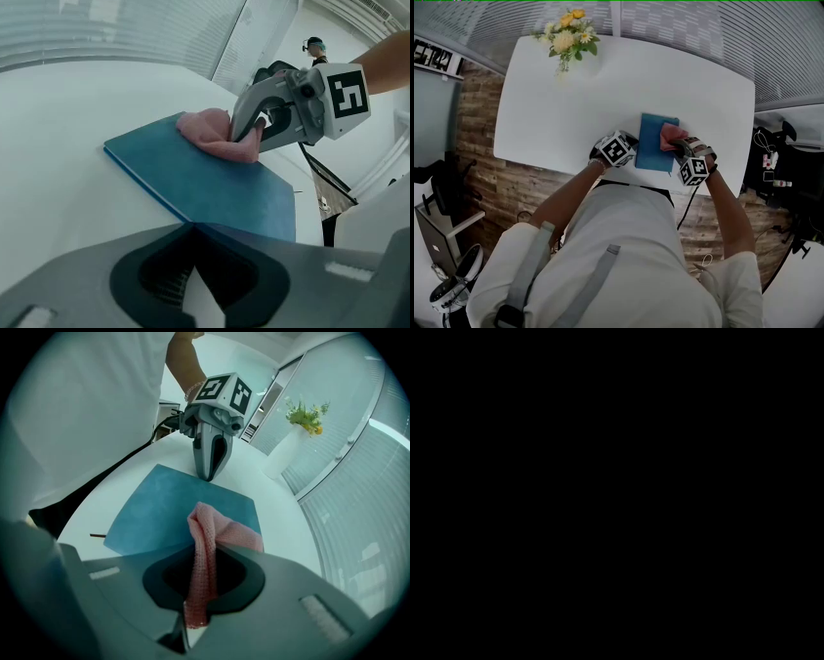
1. Compare the depth of the notebook located at <189, 179> and the cloth located at <214, 135>; which is closer to the camera?
the notebook
2. From this vantage point, how far off is pixel <131, 119>? No need to be exact.
approximately 181 mm
3. pixel <222, 206> or pixel <305, 195> nearer to camera
pixel <222, 206>
